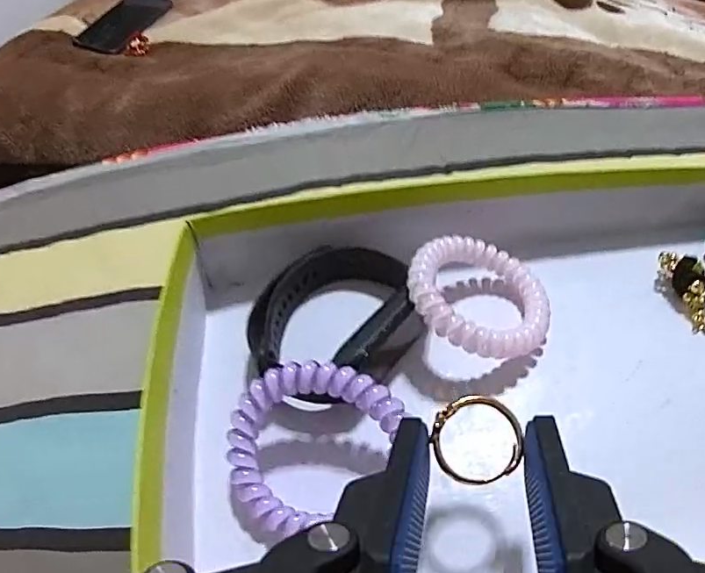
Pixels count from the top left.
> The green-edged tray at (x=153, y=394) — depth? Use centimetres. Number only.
14.2
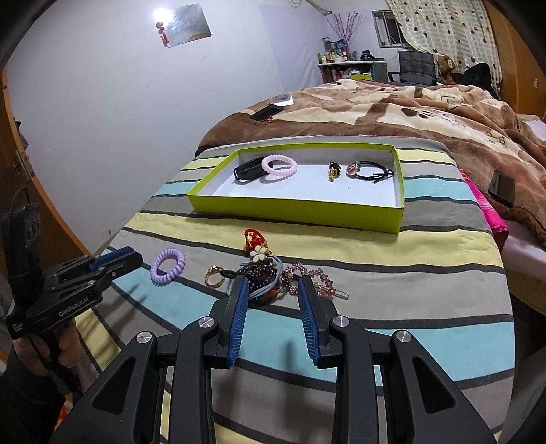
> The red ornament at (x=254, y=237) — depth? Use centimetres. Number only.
21.7
